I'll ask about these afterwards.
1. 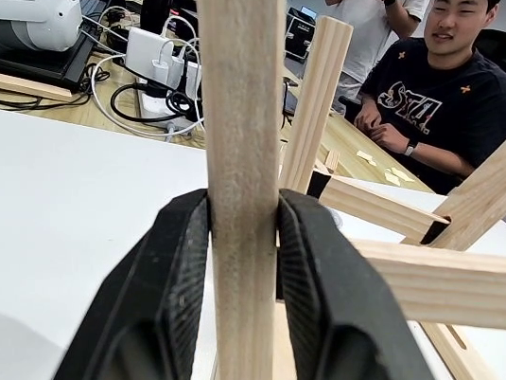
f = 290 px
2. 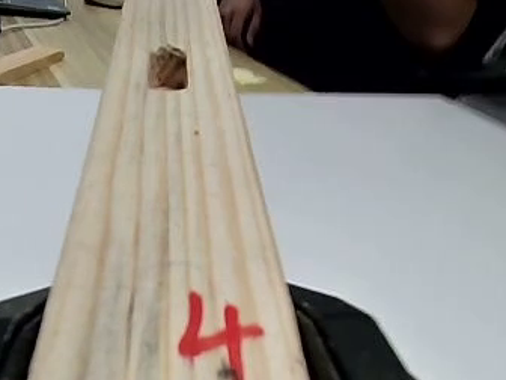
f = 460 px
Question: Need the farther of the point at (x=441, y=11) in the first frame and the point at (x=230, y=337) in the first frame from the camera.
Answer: the point at (x=441, y=11) in the first frame

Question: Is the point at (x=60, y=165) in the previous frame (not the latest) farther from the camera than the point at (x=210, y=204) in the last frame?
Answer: yes

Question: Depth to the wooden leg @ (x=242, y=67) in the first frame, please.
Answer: 7.6 centimetres

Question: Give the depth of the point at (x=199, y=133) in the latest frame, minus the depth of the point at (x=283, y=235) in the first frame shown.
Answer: 2.3 centimetres

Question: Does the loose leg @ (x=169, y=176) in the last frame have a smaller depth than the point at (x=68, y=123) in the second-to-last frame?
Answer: yes

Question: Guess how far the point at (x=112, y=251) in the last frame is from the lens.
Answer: 7.7 centimetres

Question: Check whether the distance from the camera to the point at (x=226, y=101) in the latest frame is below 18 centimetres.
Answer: yes

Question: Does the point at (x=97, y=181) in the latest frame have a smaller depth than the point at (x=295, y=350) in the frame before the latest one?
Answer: no

